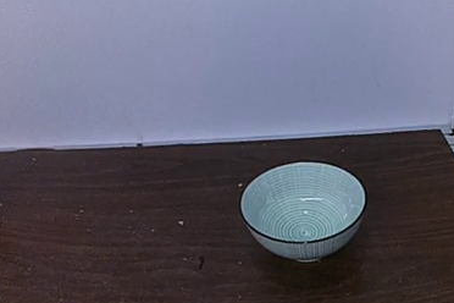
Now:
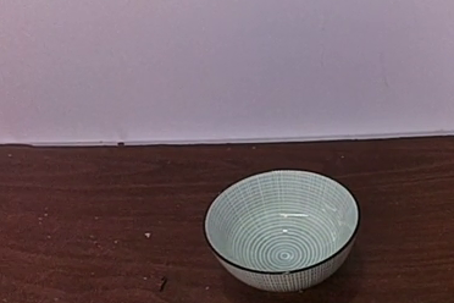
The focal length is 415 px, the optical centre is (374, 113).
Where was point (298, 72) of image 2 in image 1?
[302, 77]
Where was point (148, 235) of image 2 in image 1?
[181, 223]
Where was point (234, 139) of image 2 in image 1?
[245, 137]
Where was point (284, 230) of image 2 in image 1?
[303, 212]
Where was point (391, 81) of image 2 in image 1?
[382, 83]
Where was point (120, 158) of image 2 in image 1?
[141, 157]
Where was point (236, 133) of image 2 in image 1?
[246, 132]
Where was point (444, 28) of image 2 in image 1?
[429, 37]
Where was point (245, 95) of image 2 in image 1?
[255, 98]
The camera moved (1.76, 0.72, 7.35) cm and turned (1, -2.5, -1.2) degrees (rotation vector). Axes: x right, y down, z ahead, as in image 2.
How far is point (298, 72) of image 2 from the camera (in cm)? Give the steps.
In image 1: (302, 77)
Lens distortion: small
With the camera's turn undone = (302, 77) rotated by (-1, 2.5, 1.2) degrees = (321, 83)
Parallax in x = 321 − 298 = 23 px
Pixels from centre = 321 − 374 = -53 px
Depth = (focal length × move right − pixels from centre × move ahead) / parallax = (415 × 1.76 − (-53) × 7.35) / 23 = (730.4 − (-389.55)) / 23 = 1119.95 / 23 = 48.7 cm
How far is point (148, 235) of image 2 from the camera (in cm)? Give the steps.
In image 1: (181, 223)
Lens distortion: too large to triangulate
Estimated depth ≈ 32.8 cm
